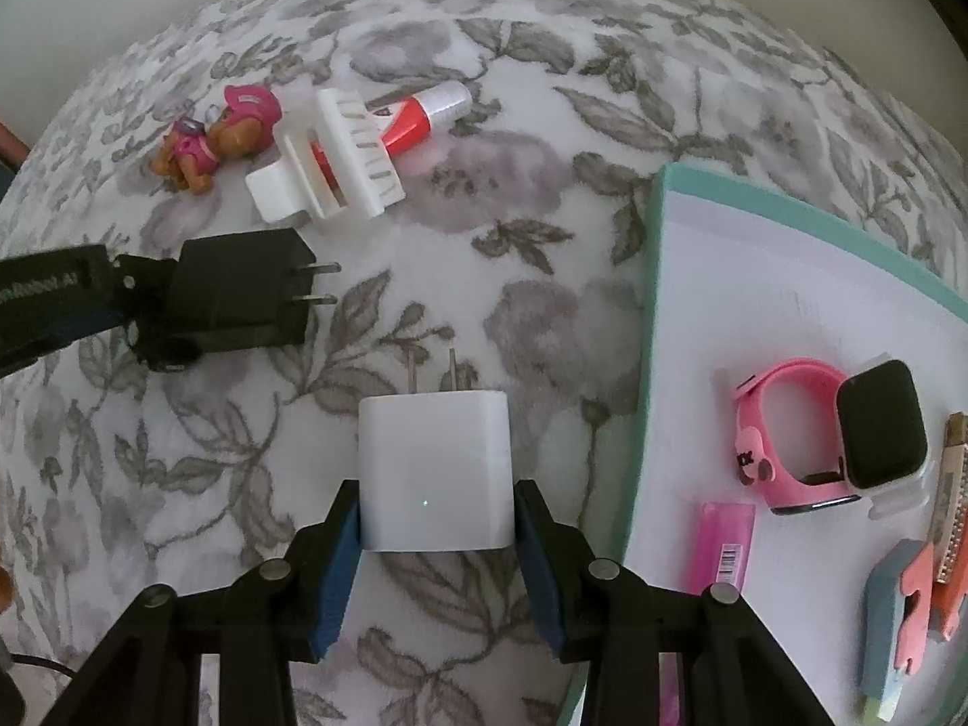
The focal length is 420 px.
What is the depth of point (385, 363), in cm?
14.2
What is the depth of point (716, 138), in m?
0.135
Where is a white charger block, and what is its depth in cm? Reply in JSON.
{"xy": [435, 462], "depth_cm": 10.6}
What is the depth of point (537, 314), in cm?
13.6
